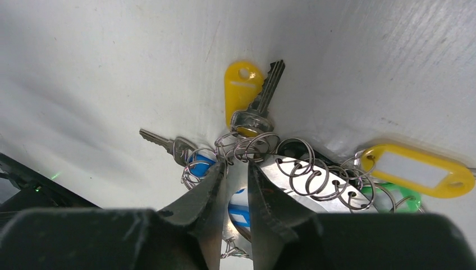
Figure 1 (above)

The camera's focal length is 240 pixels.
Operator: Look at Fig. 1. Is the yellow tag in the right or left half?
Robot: Right
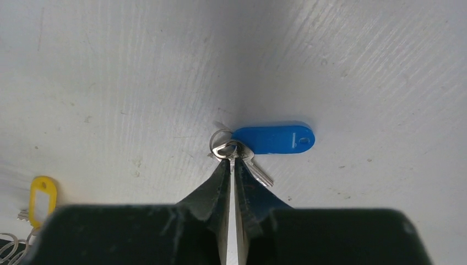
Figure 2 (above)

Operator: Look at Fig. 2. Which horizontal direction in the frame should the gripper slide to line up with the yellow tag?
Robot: Left
